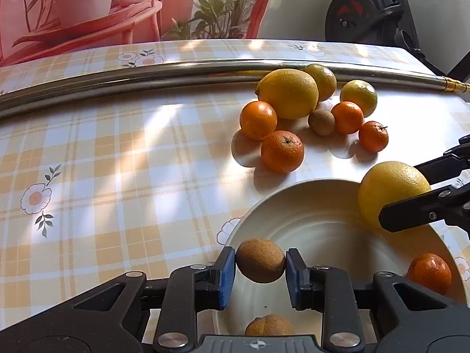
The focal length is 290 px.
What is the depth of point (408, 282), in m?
0.085
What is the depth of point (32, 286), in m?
0.150
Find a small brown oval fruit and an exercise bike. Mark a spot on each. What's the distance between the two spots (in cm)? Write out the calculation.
Small brown oval fruit: at (260, 259), depth ≈ 14.1 cm
Exercise bike: at (371, 11), depth ≈ 106.0 cm
Difference across the image ≈ 95.0 cm
Depth difference = 106.0 - 14.1 = 91.9 cm
Distance = sqrt(difference across the image^2 + depth difference^2) = sqrt(95.0^2 + 91.9^2) = 132.2 cm
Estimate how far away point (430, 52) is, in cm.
111.9
